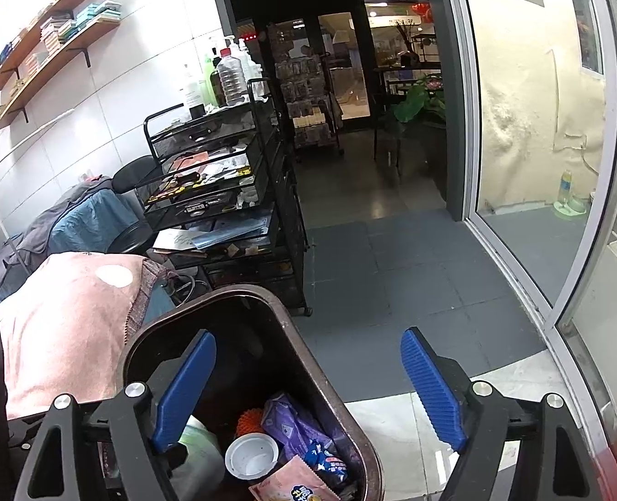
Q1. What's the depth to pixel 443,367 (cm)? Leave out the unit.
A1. 8.9

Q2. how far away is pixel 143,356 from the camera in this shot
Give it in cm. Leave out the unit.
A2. 28.2

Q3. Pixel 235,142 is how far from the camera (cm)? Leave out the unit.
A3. 71.0

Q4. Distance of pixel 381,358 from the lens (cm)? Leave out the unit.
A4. 89.1

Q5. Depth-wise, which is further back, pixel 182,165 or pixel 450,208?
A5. pixel 450,208

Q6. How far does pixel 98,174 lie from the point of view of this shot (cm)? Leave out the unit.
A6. 121.8

